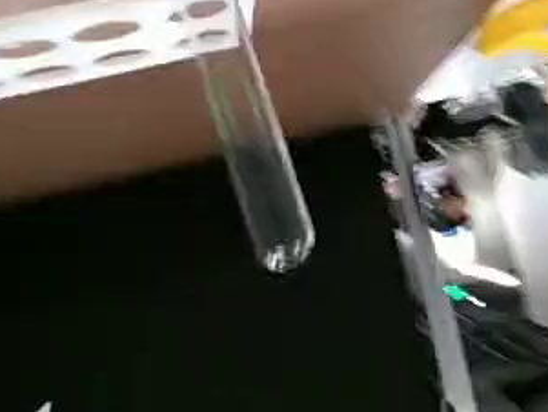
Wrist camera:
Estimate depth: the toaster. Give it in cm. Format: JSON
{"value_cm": null}
What's the depth to the spot at pixel (x=403, y=161) in cm? Format: JSON
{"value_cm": 135}
Would you say the spot at pixel (x=37, y=119) or the test tube is farther from the camera? Format: JSON
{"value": "spot at pixel (x=37, y=119)"}
